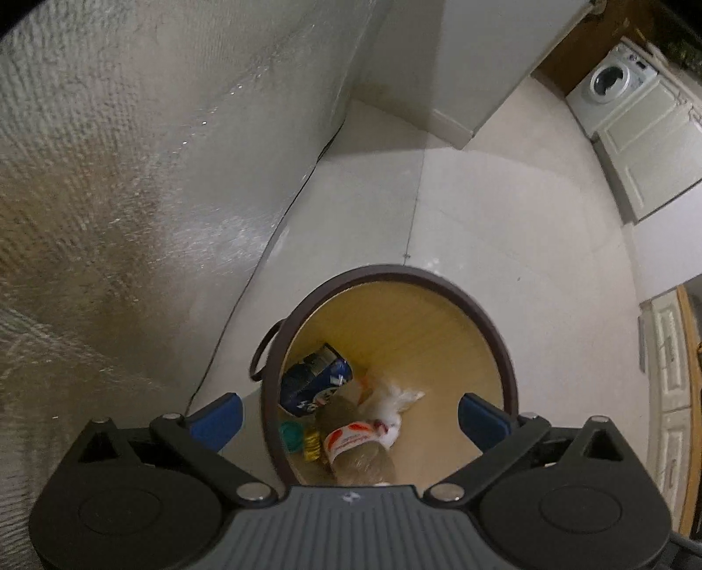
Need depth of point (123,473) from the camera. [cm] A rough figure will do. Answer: 6
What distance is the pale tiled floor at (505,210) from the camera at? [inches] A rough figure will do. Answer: 32
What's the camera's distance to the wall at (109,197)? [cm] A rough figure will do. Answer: 9
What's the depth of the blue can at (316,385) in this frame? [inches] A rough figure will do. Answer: 16
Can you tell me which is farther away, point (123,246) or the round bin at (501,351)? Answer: round bin at (501,351)
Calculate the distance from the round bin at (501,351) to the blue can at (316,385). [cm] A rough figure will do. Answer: 23
